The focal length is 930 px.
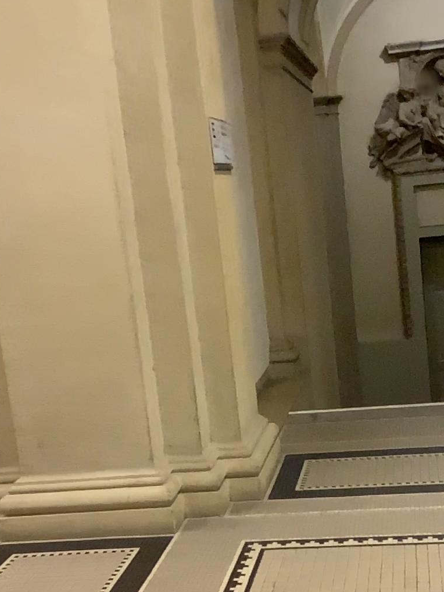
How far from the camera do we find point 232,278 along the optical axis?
475cm

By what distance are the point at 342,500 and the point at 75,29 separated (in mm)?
2388

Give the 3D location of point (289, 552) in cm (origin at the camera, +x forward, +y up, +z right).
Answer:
(373, -105, 28)

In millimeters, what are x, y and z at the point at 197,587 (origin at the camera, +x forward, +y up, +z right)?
(3467, -1101, -91)

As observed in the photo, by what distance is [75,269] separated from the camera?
4.13 meters

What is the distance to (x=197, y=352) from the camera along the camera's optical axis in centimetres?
443

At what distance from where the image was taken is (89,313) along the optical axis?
4.15m

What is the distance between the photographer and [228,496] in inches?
173

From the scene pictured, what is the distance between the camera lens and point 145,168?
4.21 metres

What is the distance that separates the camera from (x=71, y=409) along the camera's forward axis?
4.22m

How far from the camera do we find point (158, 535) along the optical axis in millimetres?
4070

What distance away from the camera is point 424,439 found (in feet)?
16.0

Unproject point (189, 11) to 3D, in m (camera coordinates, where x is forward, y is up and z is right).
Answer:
(4.37, 1.31, -0.15)
